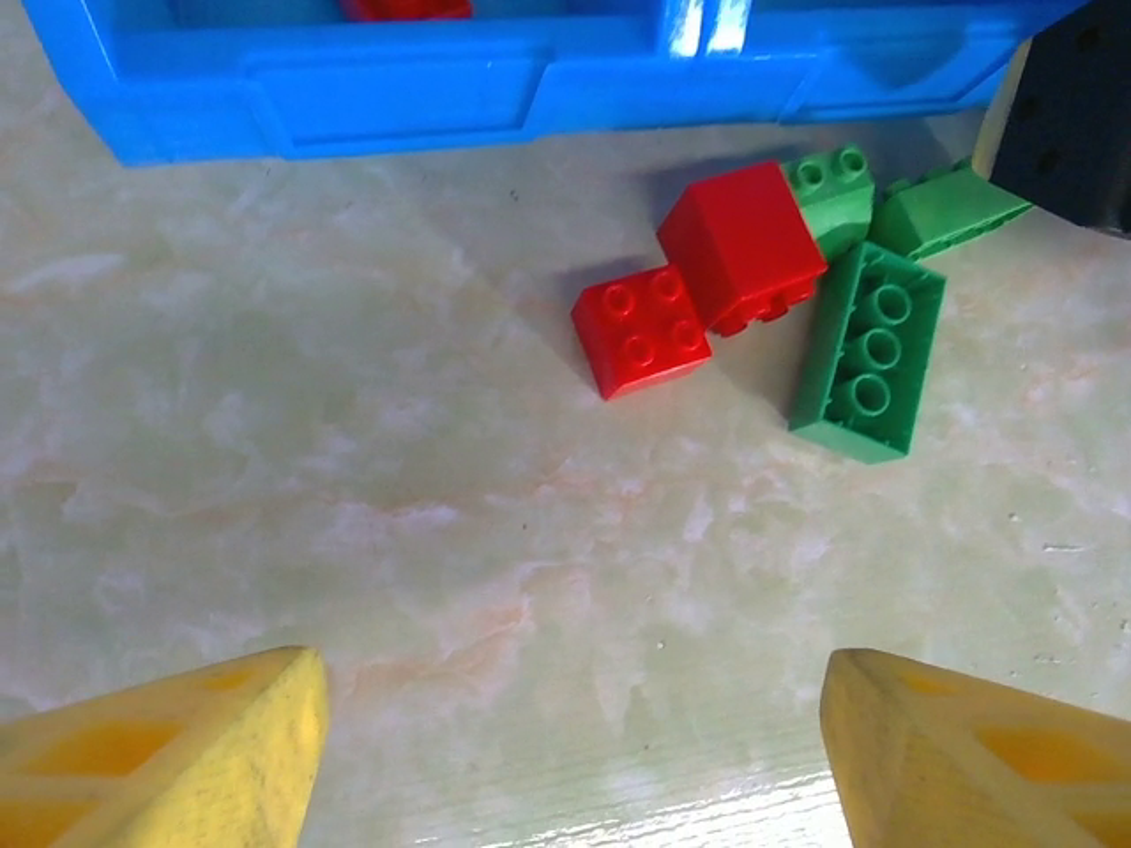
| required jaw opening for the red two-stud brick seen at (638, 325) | 35 mm |
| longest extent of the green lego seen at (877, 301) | 66 mm |
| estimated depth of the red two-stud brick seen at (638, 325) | 203 mm |
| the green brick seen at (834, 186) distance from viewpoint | 218 mm |
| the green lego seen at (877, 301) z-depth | 219 mm |
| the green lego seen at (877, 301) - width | 36 mm |
